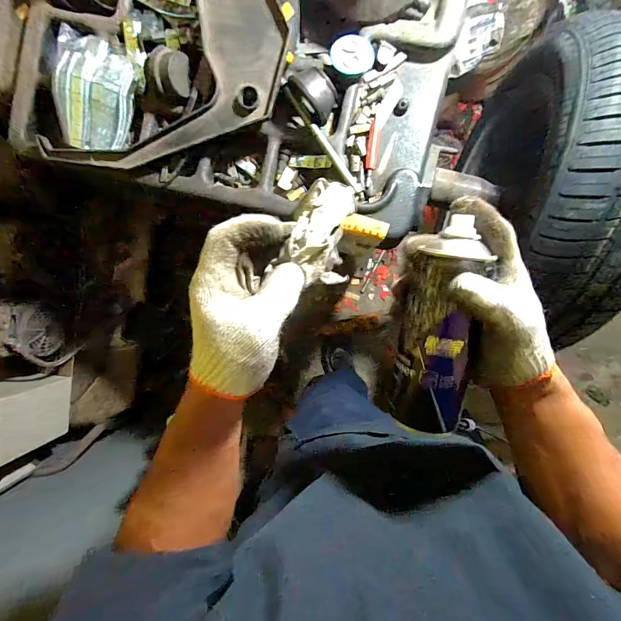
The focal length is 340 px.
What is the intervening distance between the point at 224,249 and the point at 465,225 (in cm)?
19.3

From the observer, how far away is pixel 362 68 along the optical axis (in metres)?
0.480

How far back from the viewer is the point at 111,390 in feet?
3.480

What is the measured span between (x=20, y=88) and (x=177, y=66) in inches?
10.73

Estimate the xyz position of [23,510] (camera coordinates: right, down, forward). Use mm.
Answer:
(-698, 485, 838)

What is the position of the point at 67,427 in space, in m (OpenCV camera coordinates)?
(-0.652, 0.313, 0.924)

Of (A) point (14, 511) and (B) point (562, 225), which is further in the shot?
(A) point (14, 511)

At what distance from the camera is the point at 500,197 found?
596 mm

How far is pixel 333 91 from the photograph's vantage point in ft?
1.542

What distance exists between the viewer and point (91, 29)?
51.4 centimetres

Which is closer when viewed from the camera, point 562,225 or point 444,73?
point 562,225

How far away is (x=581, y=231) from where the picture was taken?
397 mm

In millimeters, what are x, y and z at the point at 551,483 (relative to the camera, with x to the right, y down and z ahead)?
(208, 150, 298)

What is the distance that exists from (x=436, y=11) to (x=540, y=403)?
0.540 metres

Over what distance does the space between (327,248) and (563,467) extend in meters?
0.273

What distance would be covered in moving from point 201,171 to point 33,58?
329mm

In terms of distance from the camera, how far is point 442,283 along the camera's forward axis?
26.8 centimetres

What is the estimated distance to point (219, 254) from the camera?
25.2 centimetres

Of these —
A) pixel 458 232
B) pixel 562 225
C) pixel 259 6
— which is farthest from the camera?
pixel 259 6

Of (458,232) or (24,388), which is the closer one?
(458,232)

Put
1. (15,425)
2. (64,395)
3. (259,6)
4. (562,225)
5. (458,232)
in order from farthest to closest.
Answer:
(64,395) → (15,425) → (259,6) → (562,225) → (458,232)

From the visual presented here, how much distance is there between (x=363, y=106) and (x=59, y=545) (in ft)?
4.031

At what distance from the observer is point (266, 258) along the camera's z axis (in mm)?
284
